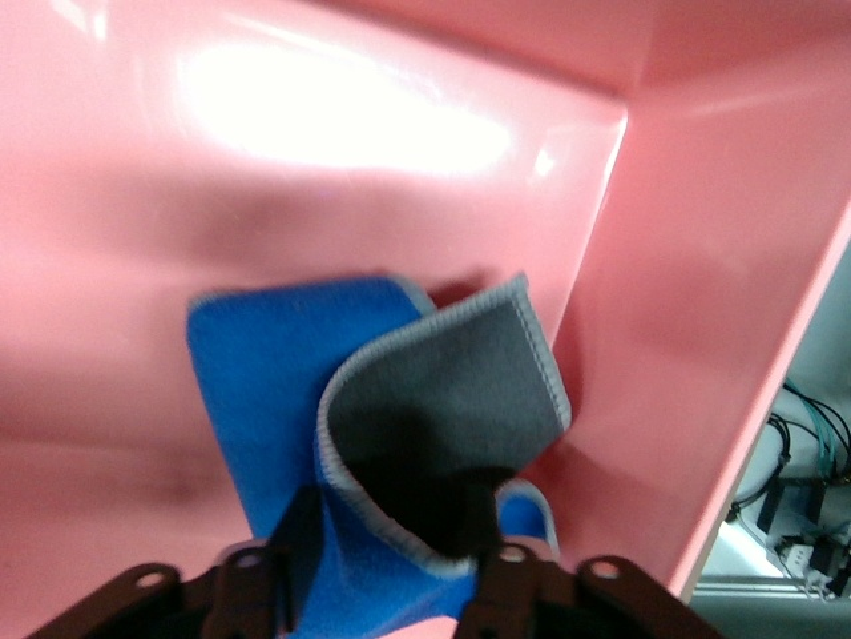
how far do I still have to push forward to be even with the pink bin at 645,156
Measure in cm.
3.7
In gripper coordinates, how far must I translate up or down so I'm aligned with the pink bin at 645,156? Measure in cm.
up: 11.7
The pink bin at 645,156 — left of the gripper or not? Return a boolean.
False
